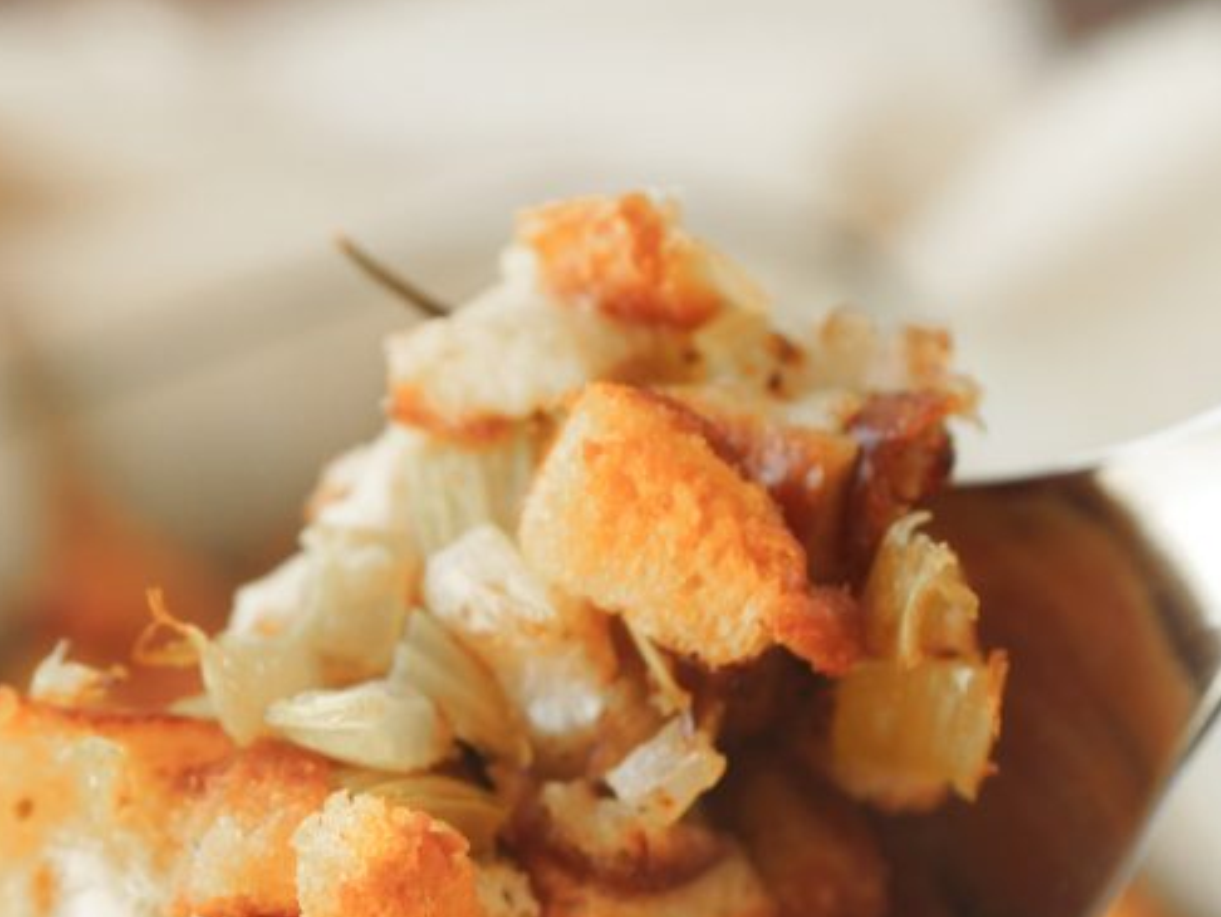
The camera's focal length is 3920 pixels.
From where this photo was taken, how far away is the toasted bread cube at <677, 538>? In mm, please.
222 mm

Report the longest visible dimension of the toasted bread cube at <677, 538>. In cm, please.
2.1 cm

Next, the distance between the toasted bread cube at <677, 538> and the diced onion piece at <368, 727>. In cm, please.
2.1 cm

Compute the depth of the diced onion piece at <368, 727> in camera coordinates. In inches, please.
9.0 in

